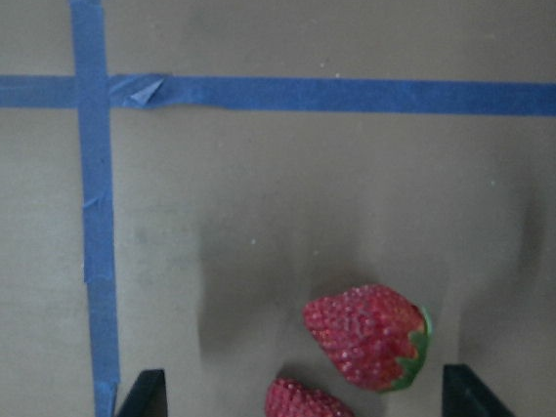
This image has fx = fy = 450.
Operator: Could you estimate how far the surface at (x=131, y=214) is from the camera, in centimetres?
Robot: The surface at (x=131, y=214) sits about 15.1 centimetres away.
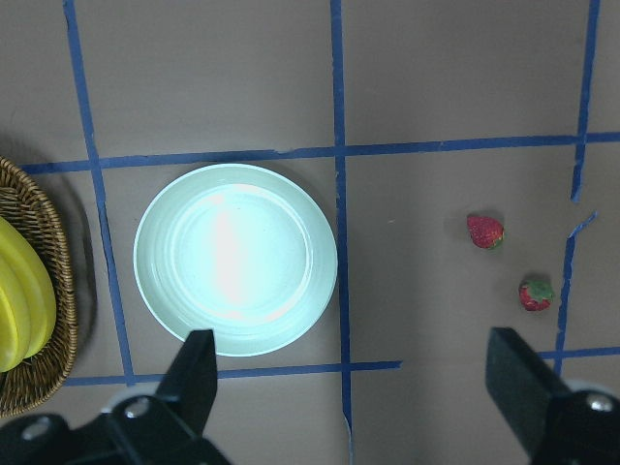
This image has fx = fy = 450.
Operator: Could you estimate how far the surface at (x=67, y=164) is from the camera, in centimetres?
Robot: The surface at (x=67, y=164) sits about 43.8 centimetres away.
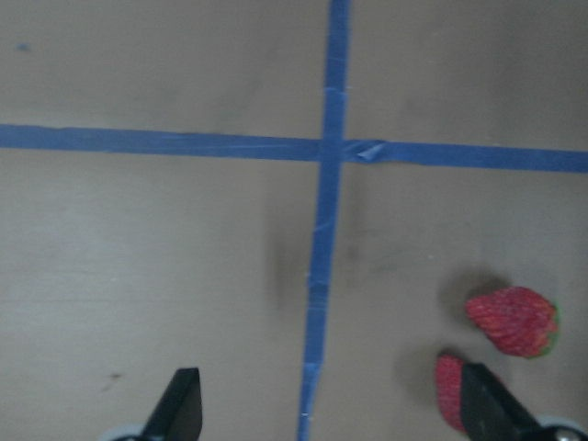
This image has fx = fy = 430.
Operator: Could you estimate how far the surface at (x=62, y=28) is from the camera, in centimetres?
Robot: The surface at (x=62, y=28) sits about 17.8 centimetres away.
